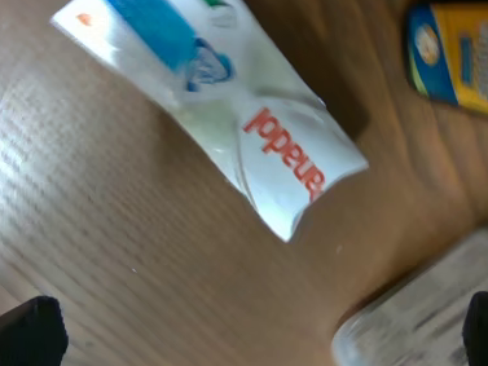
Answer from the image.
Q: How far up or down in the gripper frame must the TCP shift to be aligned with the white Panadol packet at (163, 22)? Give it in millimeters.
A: Move the gripper 55 mm up.
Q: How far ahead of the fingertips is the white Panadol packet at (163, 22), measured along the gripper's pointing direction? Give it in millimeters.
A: 70 mm along the approach axis.
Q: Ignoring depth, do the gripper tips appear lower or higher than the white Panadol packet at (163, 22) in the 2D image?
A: In the 2D image, the gripper tips appear lower than the white Panadol packet at (163, 22).
